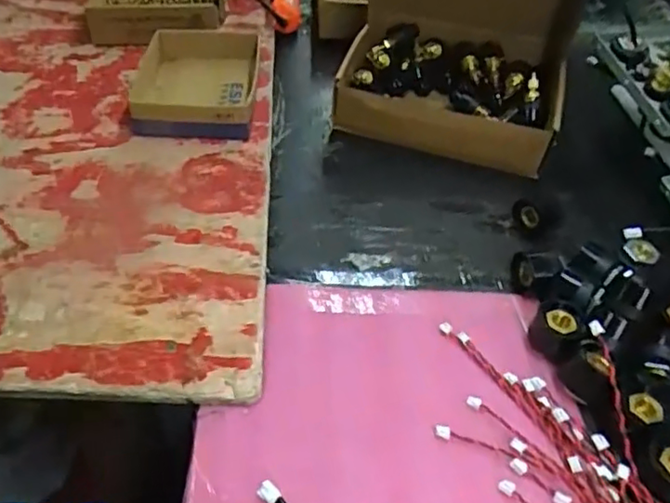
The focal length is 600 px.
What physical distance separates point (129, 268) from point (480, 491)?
32.6cm

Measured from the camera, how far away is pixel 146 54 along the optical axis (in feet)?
2.532

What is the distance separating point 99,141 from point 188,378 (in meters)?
0.324

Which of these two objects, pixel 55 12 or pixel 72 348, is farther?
pixel 55 12

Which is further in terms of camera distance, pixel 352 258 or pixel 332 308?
pixel 352 258

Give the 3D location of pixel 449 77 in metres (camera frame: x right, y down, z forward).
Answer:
(0.144, -0.222, 0.769)

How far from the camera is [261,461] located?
16.78 inches

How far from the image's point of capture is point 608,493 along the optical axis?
1.406ft

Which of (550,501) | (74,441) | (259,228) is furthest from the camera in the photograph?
(74,441)

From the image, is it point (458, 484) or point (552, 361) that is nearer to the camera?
point (458, 484)

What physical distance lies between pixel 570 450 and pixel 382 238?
239mm

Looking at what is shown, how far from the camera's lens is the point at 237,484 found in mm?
416

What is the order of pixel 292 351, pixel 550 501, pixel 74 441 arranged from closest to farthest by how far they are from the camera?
pixel 550 501
pixel 292 351
pixel 74 441

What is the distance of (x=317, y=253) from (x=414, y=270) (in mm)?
92

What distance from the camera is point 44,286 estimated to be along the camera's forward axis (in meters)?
0.499

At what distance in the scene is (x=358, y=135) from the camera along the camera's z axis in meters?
0.705

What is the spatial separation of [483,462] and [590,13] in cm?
79.7

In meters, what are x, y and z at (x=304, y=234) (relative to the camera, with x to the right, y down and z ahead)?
(-0.031, -0.017, 0.592)

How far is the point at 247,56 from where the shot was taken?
78.9cm

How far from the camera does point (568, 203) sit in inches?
25.58

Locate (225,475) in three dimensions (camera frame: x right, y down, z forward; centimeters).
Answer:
(-7.6, 15.3, 41.9)

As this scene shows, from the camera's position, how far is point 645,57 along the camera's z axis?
67.2 centimetres

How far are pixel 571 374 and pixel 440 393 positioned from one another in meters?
0.099
